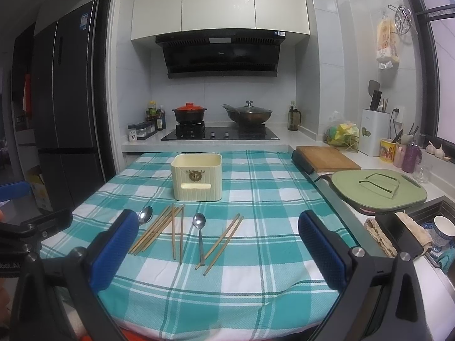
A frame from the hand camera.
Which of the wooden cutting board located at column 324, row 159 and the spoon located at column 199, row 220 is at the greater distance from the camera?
The wooden cutting board.
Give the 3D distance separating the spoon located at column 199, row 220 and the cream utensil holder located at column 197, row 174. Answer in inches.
5.8 inches.
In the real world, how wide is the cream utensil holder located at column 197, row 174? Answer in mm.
156 millimetres.
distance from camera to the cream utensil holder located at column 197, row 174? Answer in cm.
58.8 centimetres.
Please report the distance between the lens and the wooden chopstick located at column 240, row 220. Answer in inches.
20.3 inches.
